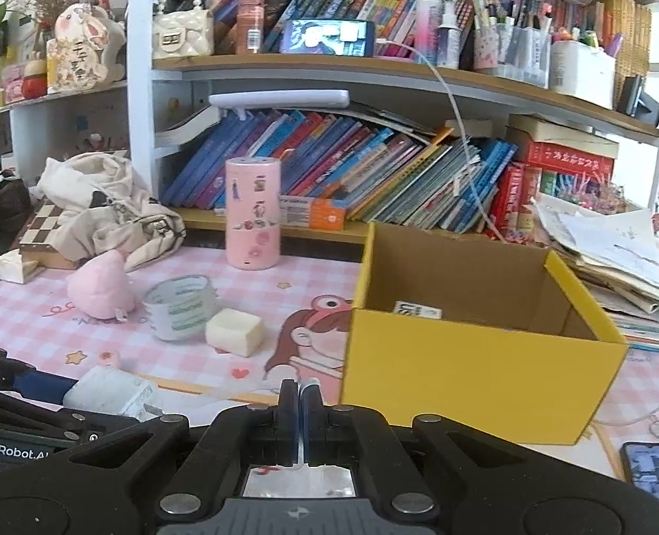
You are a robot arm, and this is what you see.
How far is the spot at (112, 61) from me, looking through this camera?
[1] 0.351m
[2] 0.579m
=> [2]
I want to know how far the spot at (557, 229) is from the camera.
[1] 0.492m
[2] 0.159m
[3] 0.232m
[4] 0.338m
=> [1]
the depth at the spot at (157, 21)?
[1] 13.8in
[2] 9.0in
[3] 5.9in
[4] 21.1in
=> [4]
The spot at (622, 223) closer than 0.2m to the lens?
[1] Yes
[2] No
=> [2]
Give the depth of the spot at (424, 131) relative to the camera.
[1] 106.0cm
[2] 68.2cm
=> [2]
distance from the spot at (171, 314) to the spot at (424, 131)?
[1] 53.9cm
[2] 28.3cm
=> [1]
